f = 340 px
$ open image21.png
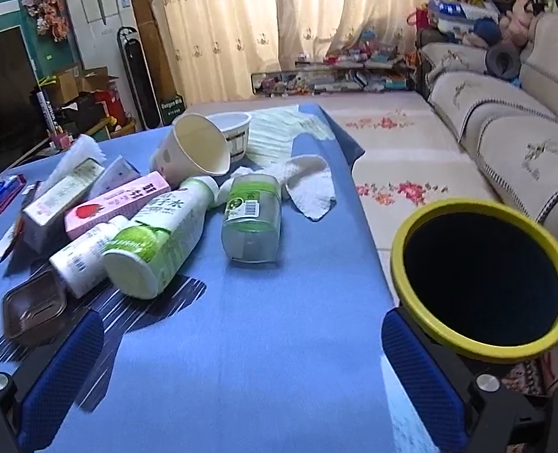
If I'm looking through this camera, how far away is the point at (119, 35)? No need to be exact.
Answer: around 2.0 m
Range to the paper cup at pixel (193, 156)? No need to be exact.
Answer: around 0.3 m
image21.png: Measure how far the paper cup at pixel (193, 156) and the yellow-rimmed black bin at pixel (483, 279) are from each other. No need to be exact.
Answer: around 0.4 m
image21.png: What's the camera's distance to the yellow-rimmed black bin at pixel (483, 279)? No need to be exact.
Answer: around 0.4 m
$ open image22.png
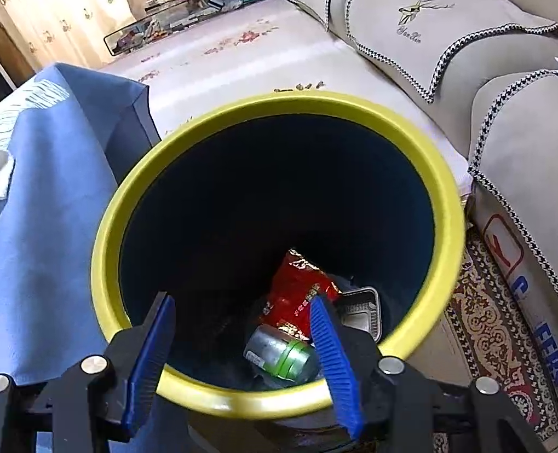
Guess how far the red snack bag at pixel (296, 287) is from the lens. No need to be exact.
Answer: around 0.4 m
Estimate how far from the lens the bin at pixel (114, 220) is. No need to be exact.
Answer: around 0.2 m
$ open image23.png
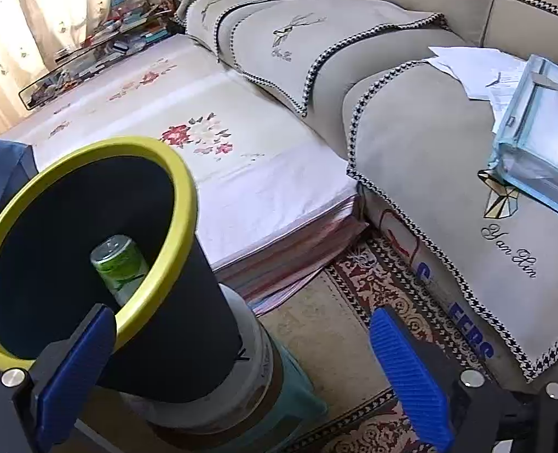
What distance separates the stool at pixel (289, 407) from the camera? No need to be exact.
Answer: around 0.5 m
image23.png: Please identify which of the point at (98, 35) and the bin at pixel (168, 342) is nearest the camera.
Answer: the bin at pixel (168, 342)
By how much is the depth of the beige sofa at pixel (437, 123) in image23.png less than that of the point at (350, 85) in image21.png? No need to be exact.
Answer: 1.8 m
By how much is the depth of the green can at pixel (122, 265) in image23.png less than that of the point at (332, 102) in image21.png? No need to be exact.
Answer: 1.8 m
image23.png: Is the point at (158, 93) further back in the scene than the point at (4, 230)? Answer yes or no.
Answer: yes
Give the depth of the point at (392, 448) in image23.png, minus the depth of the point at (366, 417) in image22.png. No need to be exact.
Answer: 0.5 m
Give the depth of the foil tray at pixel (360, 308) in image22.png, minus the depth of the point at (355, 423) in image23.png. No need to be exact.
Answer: -0.3 m
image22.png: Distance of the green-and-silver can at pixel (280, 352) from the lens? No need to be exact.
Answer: around 0.3 m
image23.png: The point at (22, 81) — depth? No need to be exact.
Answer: around 1.9 m
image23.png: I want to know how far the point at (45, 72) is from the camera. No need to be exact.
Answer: around 2.0 m
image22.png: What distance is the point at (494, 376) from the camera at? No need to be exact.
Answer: around 0.6 m
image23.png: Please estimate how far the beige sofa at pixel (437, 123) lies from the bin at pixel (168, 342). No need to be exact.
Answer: around 0.5 m
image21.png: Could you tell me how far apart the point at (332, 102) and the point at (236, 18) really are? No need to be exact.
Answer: around 1.2 m
